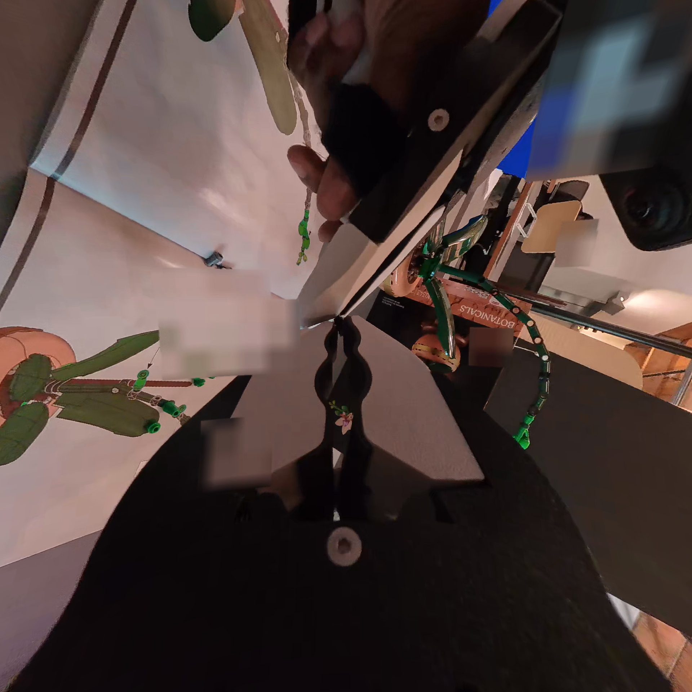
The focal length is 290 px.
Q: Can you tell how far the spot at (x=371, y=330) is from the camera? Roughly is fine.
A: 12 centimeters from the camera.
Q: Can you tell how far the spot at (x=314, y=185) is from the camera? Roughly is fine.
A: 14 centimeters from the camera.
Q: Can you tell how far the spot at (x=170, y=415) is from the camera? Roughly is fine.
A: 20 centimeters from the camera.
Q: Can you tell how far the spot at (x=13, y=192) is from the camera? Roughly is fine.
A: 10 centimeters from the camera.
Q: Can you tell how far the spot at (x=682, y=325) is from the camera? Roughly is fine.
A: 418 centimeters from the camera.
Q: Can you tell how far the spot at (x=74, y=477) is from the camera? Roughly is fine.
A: 16 centimeters from the camera.
